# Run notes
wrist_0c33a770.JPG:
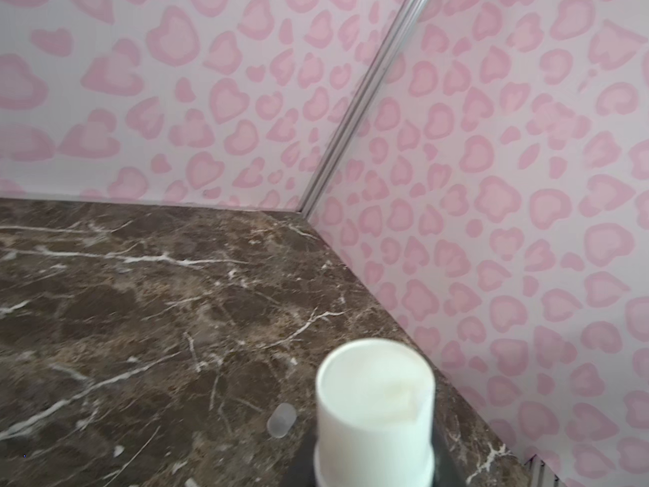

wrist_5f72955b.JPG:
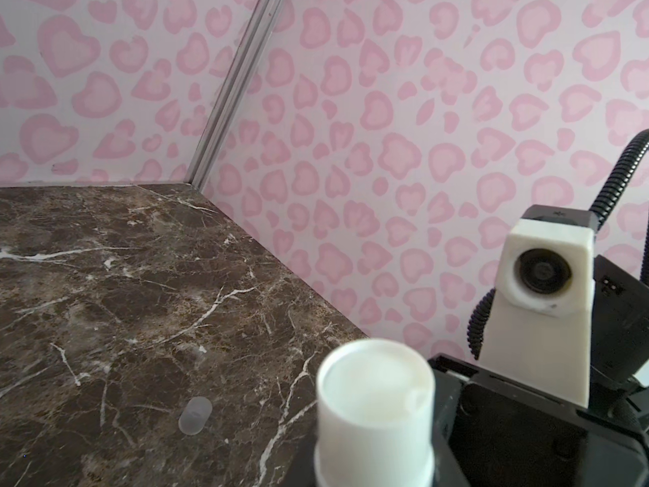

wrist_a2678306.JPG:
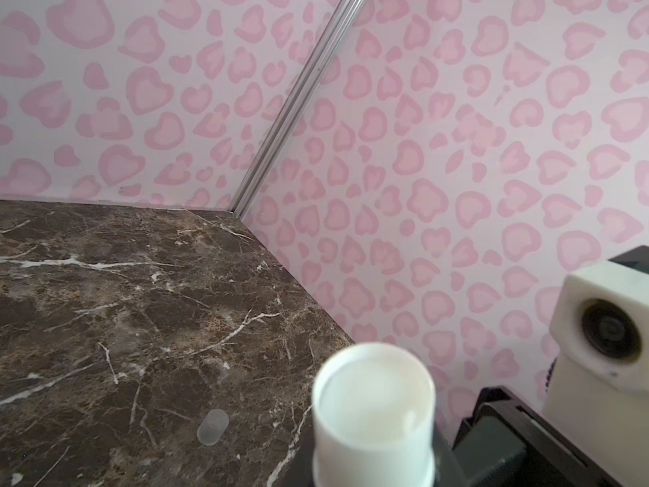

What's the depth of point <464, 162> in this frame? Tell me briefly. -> Roughly 65.2cm.
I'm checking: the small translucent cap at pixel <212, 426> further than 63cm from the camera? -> no
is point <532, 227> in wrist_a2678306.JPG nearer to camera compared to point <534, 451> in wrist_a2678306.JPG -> no
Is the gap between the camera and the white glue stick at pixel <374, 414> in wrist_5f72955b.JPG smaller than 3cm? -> no
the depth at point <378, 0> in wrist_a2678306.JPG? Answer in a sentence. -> Point <378, 0> in wrist_a2678306.JPG sits about 72.2cm away.
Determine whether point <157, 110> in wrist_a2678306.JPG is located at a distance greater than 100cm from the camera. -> no
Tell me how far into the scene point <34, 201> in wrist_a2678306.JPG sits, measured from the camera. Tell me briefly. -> Close to 53.8cm.
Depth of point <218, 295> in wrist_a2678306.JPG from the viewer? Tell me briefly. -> 59.3cm, roughly.
